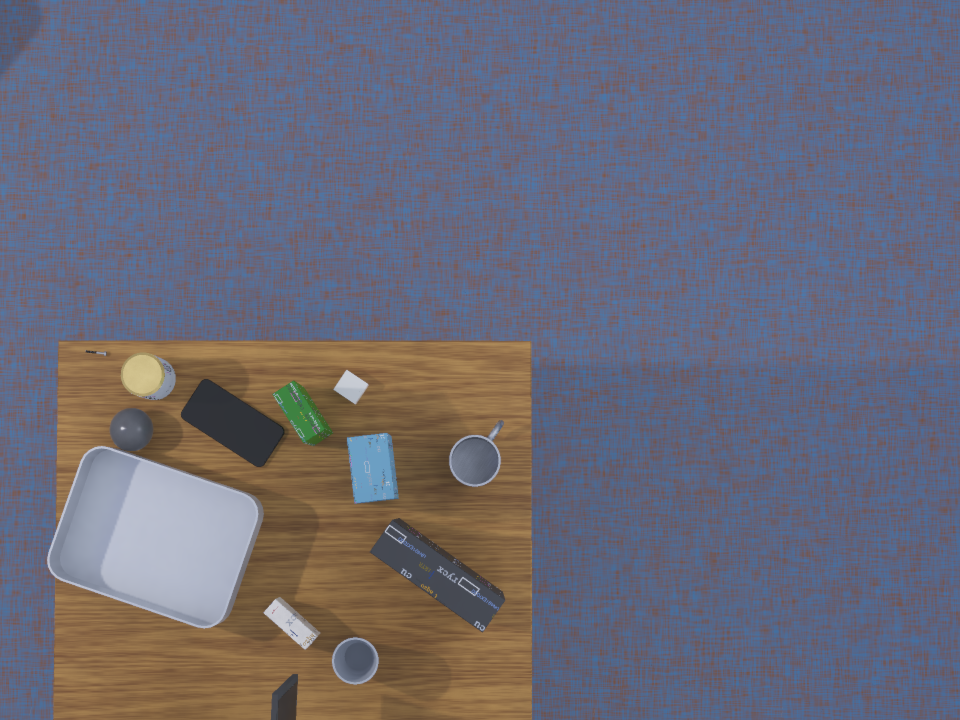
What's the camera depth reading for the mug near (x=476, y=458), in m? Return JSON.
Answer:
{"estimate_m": 3.21}
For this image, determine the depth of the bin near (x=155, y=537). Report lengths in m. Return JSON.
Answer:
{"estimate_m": 3.20}
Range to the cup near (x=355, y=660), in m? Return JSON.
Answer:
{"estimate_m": 3.19}
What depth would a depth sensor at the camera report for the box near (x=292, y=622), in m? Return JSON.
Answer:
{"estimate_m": 3.12}
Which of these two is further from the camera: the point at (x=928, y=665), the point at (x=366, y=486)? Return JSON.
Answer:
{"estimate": "point at (x=928, y=665)"}
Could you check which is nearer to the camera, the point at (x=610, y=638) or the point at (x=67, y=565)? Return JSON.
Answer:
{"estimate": "point at (x=67, y=565)"}
